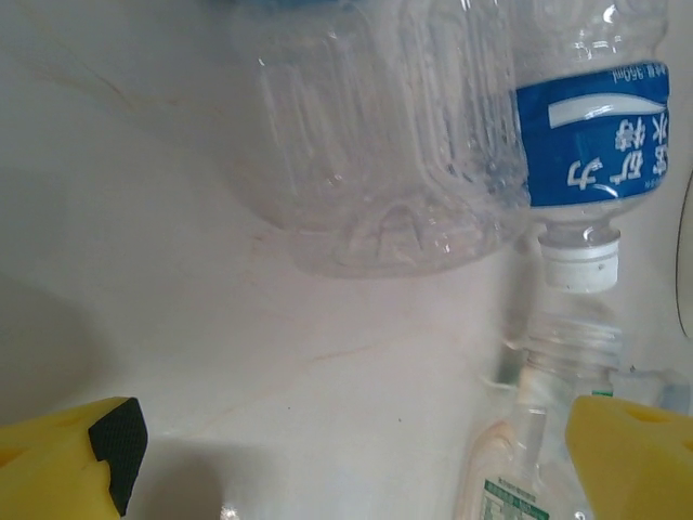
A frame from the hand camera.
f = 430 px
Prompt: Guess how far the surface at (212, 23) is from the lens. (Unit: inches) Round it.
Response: Around 4 in.

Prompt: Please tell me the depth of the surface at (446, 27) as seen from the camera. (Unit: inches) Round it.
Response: Estimated at 7 in.

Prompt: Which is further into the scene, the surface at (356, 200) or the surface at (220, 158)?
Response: My answer is the surface at (356, 200).

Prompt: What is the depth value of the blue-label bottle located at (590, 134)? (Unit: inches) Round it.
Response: 6 in or so.

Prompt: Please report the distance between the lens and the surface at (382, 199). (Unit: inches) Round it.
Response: 6 in.

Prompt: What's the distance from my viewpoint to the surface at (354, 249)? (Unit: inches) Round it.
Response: Around 6 in.

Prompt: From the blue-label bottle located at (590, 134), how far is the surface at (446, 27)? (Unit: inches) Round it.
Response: I get 3 in.

